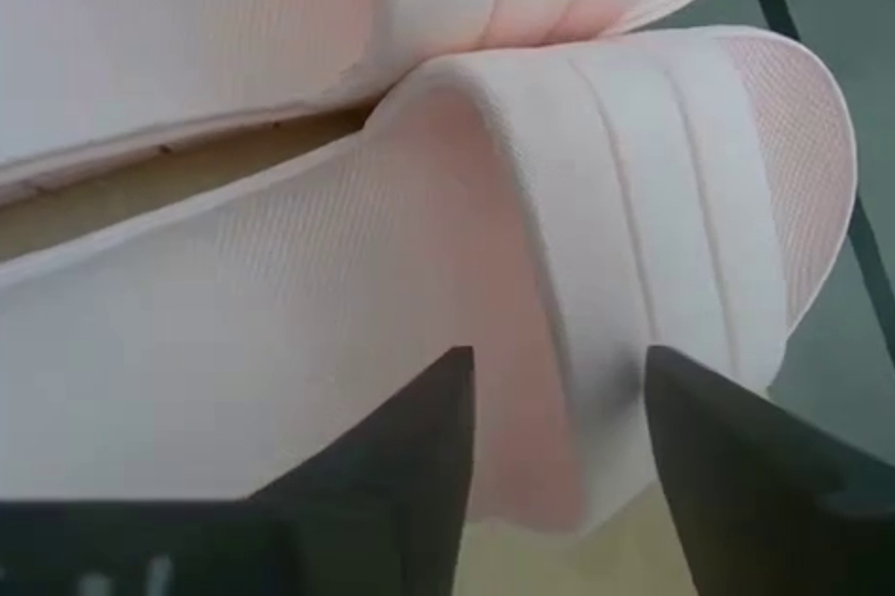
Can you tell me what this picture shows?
A pair of pale pink slide sandals lies side by side, with the two dark jaws of a gripper in front of the nearer one.
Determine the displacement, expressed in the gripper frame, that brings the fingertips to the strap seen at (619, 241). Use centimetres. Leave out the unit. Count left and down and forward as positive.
(-1.1, -1.7, 1.8)
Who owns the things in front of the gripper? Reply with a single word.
Unknown
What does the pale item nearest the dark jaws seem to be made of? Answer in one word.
Rubber
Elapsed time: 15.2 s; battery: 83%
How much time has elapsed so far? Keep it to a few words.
15.2 s
